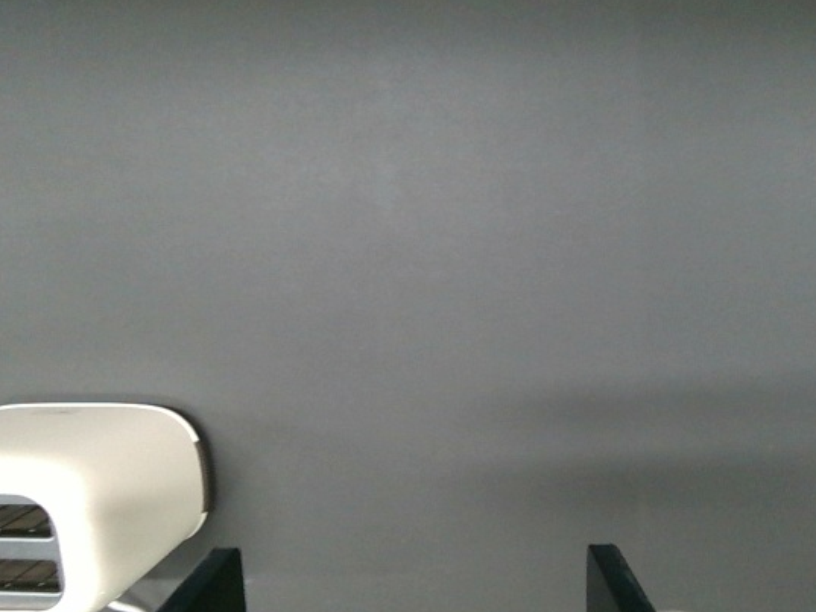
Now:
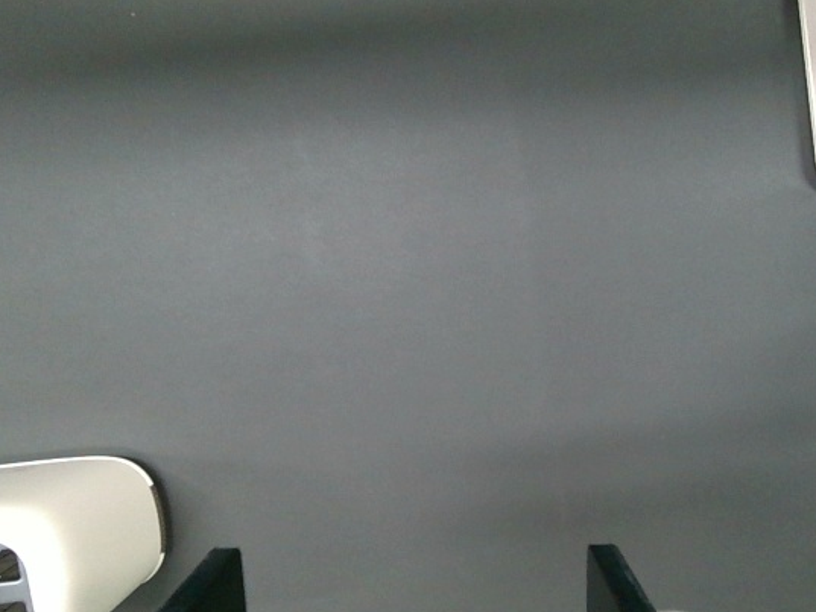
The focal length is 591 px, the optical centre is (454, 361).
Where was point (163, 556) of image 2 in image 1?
[205, 516]
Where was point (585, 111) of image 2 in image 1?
[729, 47]
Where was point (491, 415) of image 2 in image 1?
[572, 402]
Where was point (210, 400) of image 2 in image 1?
[262, 355]
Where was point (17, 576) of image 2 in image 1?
[48, 533]
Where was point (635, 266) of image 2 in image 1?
[766, 243]
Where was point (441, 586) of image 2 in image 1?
[496, 582]
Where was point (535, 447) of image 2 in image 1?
[619, 443]
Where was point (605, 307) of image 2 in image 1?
[722, 289]
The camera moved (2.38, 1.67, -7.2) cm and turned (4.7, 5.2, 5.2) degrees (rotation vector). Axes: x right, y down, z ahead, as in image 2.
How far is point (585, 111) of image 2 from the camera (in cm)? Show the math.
Match in image 1: (729, 47)
Lens distortion: small
With the camera's turn undone = (729, 47) rotated by (-4.7, -5.2, -5.2) degrees = (632, 97)
Disparity in x = 632 - 585 = 47 px
Pixels from centre = 632 - 454 = 178 px
Depth = (focal length * move right - pixels from centre * move ahead) / disparity = (591 * 2.38 - 178 * (-7.2)) / 47 = (1406.58 - (-1281.6)) / 47 = 2688.18 / 47 = 57.2 cm
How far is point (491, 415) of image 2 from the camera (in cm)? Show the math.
Match in image 1: (572, 402)
Lens distortion: small
With the camera's turn undone = (572, 402) rotated by (-4.7, -5.2, -5.2) degrees = (523, 442)
Disparity in x = 523 - 491 = 32 px
Pixels from centre = 523 - 454 = 69 px
Depth = (focal length * move right - pixels from centre * move ahead) / disparity = (591 * 2.38 - 69 * (-7.2)) / 32 = (1406.58 - (-496.8)) / 32 = 1903.38 / 32 = 59.5 cm
